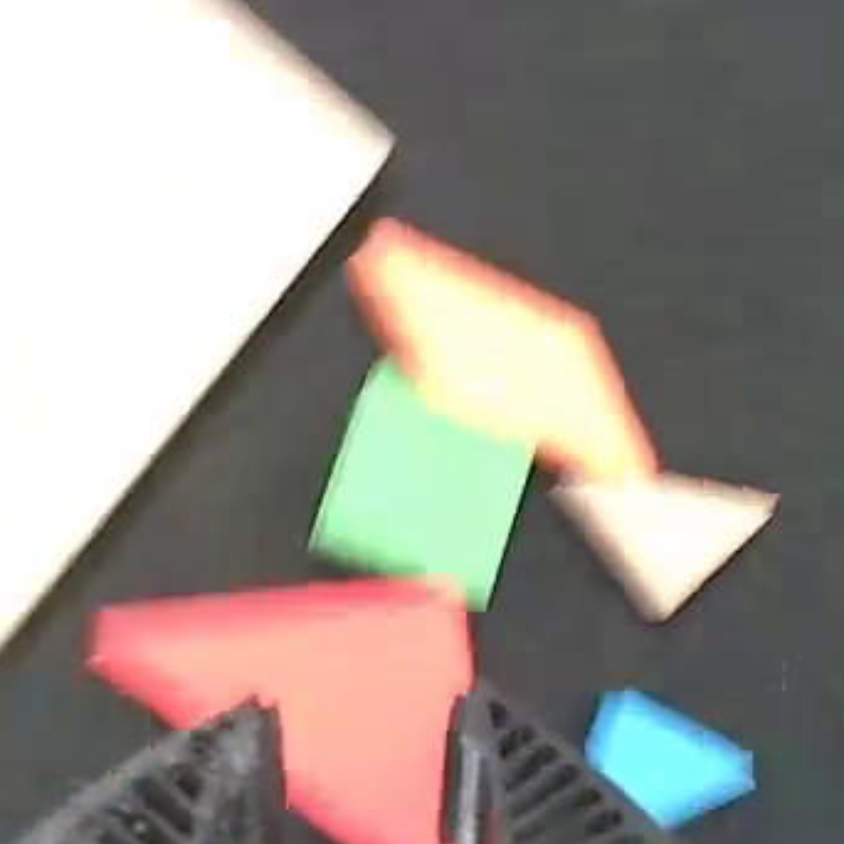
Distance between the tan triangle near (665, 536) and the orange parallelogram near (499, 351) please
Answer in cm.
=> 4.9 centimeters
how far is it the small blue triangle near (665, 753) to the green square near (425, 487)
Answer in cm.
=> 6.9 centimeters
What would the orange parallelogram measure tip to tip in cm?
=> 6.5 centimeters
